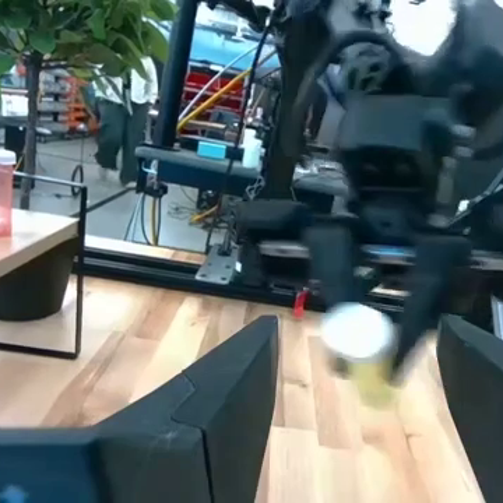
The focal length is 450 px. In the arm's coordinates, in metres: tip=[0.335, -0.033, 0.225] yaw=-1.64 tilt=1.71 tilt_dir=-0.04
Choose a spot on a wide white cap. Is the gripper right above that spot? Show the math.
Wide white cap: pixel (356, 327)
Going straight down, the gripper lands: below the image
Offset right in the image ≈ 0.015 m
Offset up in the image ≈ 0.091 m
Image right, in the arm's axes = (cos(yaw), sin(yaw)) = (cos(-1.64), sin(-1.64)) = (-0.069, -0.998)
Image up, in the arm's axes = (-sin(yaw), cos(yaw)) = (0.998, -0.069)
Move = offset right × image right + offset up × image up = 0.015 × (-0.069, -0.998) + 0.091 × (0.998, -0.069) = (0.090, -0.021) m
New position = tip + move = (0.335, -0.033) + (0.090, -0.021) = (0.425, -0.054) m
Distance to move = √(0.090² + (-0.021)²) = 0.092 m
Lined up (within 0.02 m)? 0.092 ≥ 0.02, so no
